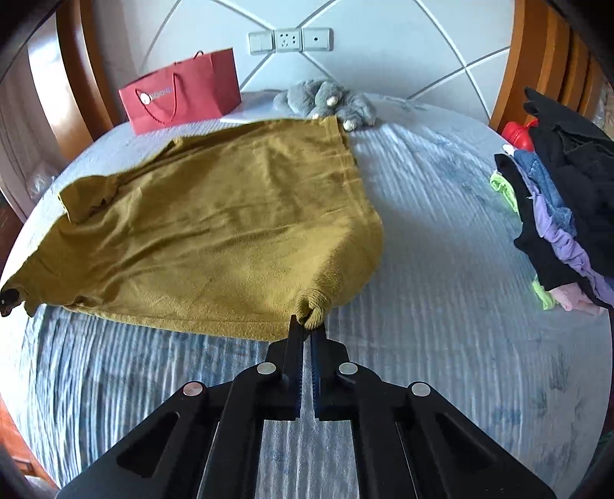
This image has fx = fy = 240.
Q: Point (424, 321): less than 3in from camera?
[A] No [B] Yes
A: A
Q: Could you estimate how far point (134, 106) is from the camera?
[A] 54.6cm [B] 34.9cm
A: B
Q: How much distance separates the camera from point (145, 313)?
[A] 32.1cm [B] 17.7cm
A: B
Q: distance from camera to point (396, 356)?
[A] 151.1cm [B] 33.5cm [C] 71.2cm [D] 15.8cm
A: D
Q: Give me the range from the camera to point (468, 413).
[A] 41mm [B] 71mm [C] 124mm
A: C
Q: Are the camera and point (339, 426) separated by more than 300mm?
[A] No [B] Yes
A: A
